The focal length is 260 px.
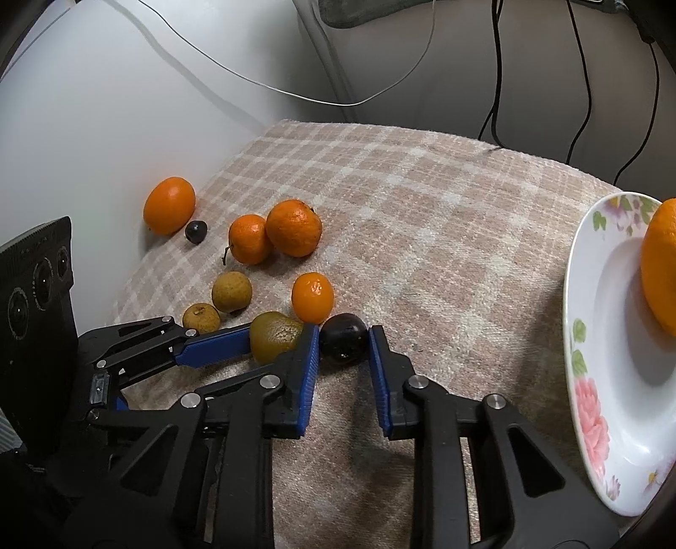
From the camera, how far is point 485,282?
123mm

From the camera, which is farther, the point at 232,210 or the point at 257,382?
the point at 232,210

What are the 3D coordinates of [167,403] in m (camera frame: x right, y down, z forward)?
(-0.127, 0.100, 0.141)

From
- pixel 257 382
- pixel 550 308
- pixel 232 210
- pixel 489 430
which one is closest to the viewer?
pixel 489 430

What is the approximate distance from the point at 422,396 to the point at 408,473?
0.052 meters

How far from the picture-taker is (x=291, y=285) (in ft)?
0.549

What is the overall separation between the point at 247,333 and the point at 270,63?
394 millimetres

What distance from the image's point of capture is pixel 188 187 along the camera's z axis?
0.271 metres

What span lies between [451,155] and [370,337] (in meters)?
0.162

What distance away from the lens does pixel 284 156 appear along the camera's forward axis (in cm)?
27.6

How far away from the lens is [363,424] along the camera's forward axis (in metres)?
0.105

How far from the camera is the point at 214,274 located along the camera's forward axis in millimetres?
197

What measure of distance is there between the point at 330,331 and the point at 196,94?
34.8 cm

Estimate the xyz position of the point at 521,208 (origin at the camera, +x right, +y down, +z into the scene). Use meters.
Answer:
(0.119, -0.038, 0.137)

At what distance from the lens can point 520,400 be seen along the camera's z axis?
3.33 inches

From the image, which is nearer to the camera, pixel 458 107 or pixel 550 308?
pixel 550 308

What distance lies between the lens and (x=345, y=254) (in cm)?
16.5
